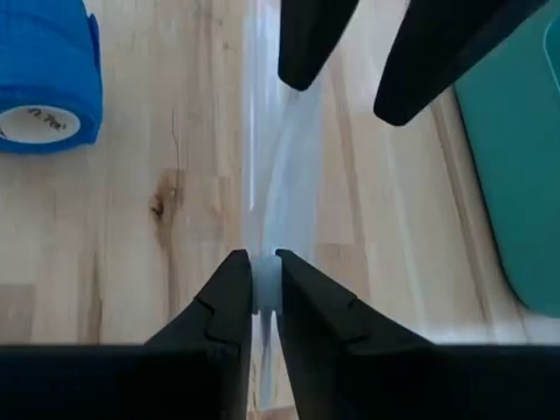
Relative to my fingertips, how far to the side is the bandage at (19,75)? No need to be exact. From here, 7 cm to the left.
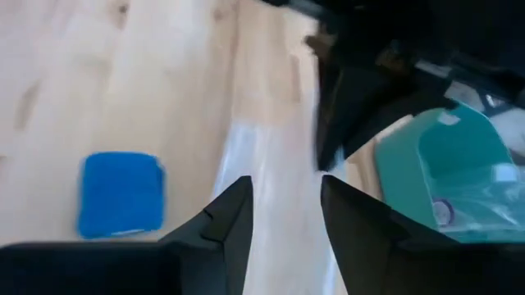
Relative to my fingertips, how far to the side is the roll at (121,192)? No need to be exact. From here, 10 cm to the left.
